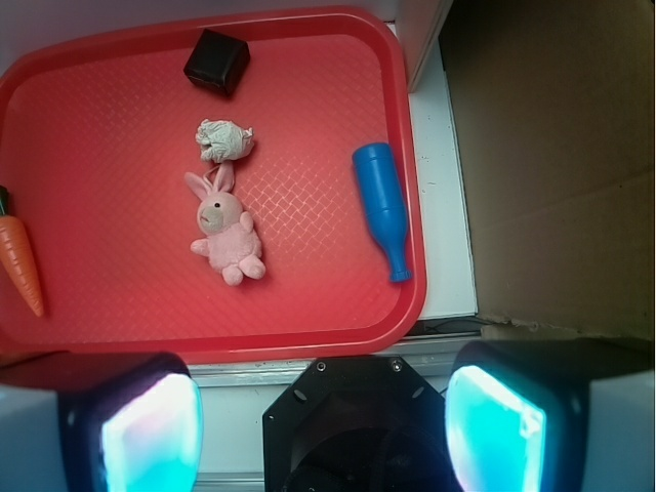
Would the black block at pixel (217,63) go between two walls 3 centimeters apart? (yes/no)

no

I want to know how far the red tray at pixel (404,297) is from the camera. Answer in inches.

approx. 10.6 inches

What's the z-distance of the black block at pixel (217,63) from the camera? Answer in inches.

approx. 11.0 inches

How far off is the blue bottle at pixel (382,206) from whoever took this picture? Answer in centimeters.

approx. 25.7 centimeters

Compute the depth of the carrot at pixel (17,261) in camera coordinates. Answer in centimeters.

approx. 26.8 centimeters

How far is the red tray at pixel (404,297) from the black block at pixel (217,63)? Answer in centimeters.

approx. 25.0 centimeters

